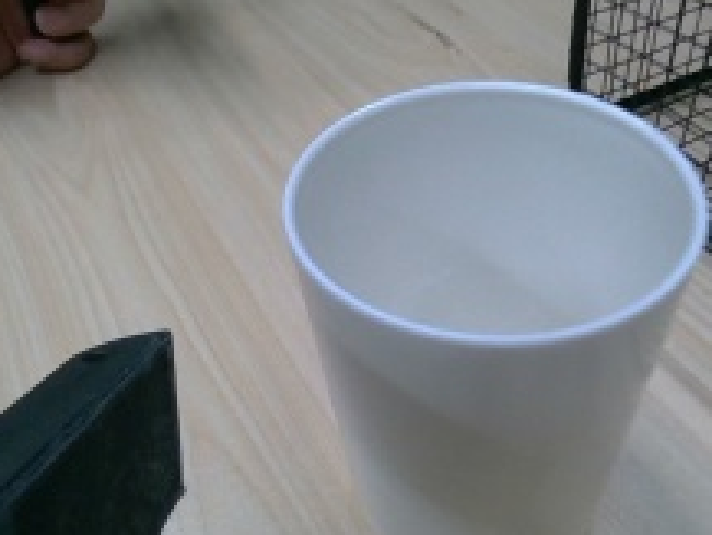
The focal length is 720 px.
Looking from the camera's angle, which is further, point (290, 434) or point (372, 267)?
point (290, 434)

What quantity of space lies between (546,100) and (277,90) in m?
0.23

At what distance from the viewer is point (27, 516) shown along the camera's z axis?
0.06m

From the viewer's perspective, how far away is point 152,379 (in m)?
0.09

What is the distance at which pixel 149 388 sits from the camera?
0.277 feet

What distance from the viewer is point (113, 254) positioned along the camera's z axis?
282mm

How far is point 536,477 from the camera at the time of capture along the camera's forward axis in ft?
0.43

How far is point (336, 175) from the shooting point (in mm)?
145

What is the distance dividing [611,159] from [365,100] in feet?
0.72

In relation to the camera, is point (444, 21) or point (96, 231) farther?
point (444, 21)

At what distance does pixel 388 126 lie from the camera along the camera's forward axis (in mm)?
150

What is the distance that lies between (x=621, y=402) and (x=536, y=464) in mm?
19

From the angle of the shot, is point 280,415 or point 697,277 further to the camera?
point 697,277

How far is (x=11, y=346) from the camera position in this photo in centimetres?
25.2

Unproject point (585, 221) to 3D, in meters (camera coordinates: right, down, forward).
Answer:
(0.051, -0.010, 0.154)

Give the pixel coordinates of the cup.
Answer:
(497, 326)

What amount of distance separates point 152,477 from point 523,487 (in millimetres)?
75

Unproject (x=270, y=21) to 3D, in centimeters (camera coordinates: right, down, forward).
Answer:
(-4.7, -13.8, 41.5)
